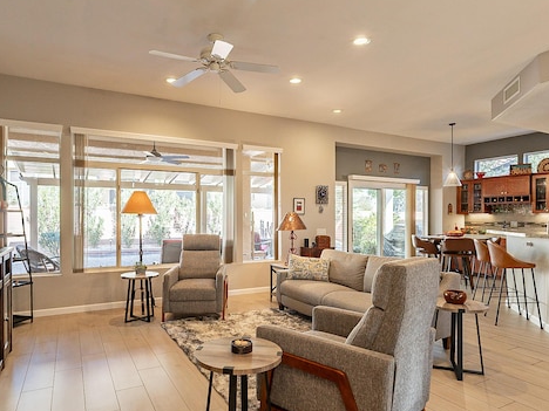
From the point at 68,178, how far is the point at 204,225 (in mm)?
2058

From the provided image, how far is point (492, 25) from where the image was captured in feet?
11.3

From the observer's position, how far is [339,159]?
25.5 ft

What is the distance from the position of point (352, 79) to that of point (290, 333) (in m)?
3.63

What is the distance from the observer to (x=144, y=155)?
5239 mm

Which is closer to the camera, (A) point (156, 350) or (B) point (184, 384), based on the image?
(B) point (184, 384)

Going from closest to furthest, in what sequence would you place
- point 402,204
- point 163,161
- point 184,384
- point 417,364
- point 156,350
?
point 417,364 → point 184,384 → point 156,350 → point 163,161 → point 402,204

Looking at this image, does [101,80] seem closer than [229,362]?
No

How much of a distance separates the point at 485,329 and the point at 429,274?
294 centimetres

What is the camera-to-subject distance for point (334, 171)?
7.09 m

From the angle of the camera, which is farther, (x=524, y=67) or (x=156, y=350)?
(x=524, y=67)

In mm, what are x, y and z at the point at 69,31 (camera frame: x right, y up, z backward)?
(-1927, 1637, -3320)

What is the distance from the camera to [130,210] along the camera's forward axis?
4306 millimetres

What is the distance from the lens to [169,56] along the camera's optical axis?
3156 millimetres

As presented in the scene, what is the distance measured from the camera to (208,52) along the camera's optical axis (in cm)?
337

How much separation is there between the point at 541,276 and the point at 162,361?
4391mm

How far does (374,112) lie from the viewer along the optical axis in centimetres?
624

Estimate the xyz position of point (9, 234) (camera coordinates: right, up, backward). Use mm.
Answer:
(-2908, -324, -3759)

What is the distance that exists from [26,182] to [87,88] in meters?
1.48

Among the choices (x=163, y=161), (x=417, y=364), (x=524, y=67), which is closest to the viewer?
(x=417, y=364)

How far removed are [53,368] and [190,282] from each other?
1808mm

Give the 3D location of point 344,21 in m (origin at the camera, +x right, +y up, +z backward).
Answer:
(0.61, 1.63, -3.31)

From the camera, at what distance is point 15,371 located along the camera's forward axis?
2.81m
